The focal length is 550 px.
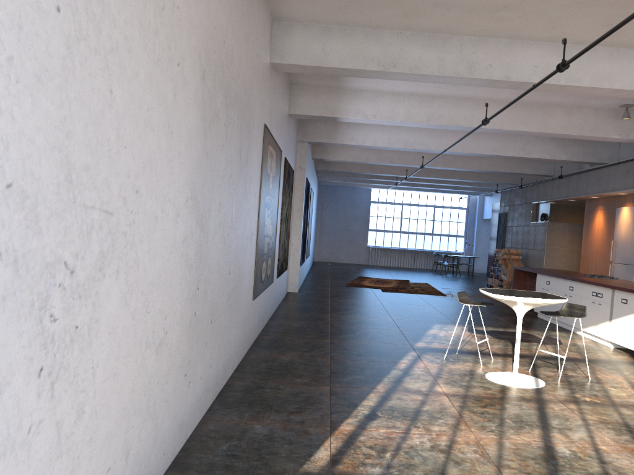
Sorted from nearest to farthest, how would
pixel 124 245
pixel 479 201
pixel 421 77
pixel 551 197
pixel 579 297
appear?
1. pixel 124 245
2. pixel 421 77
3. pixel 579 297
4. pixel 551 197
5. pixel 479 201

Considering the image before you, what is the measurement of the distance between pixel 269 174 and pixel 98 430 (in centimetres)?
538

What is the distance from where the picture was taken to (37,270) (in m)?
1.64

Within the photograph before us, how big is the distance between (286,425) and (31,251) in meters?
2.88

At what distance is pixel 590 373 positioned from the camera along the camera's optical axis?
653cm

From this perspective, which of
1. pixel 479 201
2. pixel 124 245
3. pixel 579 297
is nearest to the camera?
pixel 124 245

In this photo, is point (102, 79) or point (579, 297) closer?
point (102, 79)

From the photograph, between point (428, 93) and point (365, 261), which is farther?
point (365, 261)

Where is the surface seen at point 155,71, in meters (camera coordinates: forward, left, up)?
(2.57, 0.87, 0.83)

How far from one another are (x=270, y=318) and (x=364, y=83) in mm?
4179

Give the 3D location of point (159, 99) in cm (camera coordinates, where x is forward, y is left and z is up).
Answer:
(265, 87, 72)

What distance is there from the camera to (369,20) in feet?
21.0

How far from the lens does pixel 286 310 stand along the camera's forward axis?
9838 mm

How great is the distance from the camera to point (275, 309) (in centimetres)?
982

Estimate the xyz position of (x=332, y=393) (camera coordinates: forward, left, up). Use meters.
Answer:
(5.01, 0.07, -1.31)

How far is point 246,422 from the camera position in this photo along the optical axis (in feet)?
13.5

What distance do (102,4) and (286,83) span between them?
23.7ft

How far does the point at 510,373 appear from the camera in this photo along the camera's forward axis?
6.23 metres

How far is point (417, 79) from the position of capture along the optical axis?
694cm

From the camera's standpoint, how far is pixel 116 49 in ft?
6.89

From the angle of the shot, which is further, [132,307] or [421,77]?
[421,77]

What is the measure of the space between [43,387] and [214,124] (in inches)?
99.3

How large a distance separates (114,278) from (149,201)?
19.7 inches
